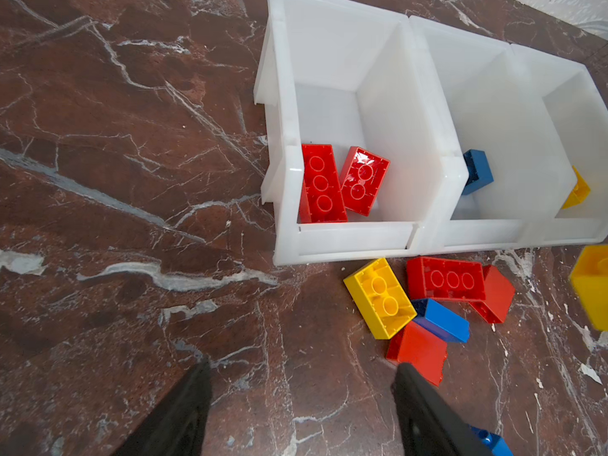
how wide would u say the yellow brick seen at x=375, y=288 is
Report lengths in cm.
3.7
Give me the depth of the red lego seen at x=363, y=171. Report lengths in cm.
24.6
How far back from the lens is the blue lego seen at x=436, y=318? Report lengths in cm.
21.0
I'd like to know the distance between the yellow brick seen at x=375, y=288 and the red lego seen at x=363, y=171. Report lengths in cm.
9.2
